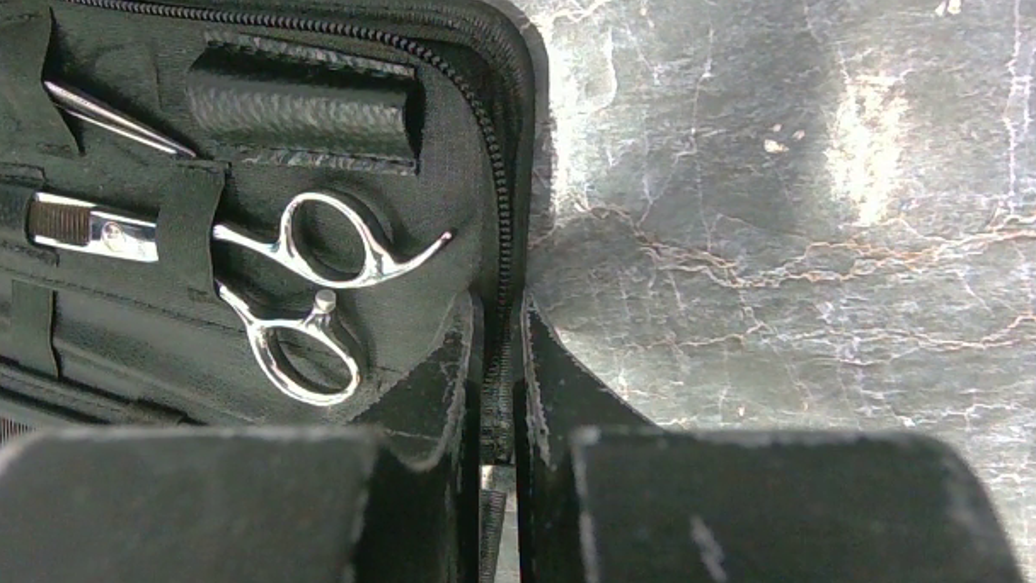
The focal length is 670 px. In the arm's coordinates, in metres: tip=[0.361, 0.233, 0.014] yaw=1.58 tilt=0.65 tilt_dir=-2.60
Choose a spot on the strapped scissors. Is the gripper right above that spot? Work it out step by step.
Strapped scissors: pixel (324, 307)
Going straight down, the gripper lands at: (509, 297)
Offset right in the picture ≈ -0.042 m
Offset up in the picture ≈ -0.005 m
Picture right, in the arm's axes = (cos(yaw), sin(yaw)) = (cos(1.58), sin(1.58)) = (-0.009, 1.000)
Picture up, in the arm's axes = (-sin(yaw), cos(yaw)) = (-1.000, -0.009)
Move = offset right × picture right + offset up × picture up = -0.042 × (-0.009, 1.000) + (-0.005) × (-1.000, -0.009) = (0.005, -0.042) m
New position = tip + move = (0.361, 0.233) + (0.005, -0.042) = (0.366, 0.191) m
Distance to move = √(0.005² + (-0.042)²) = 0.042 m
Lined up (within 0.02 m)? 0.042 ≥ 0.02, so no
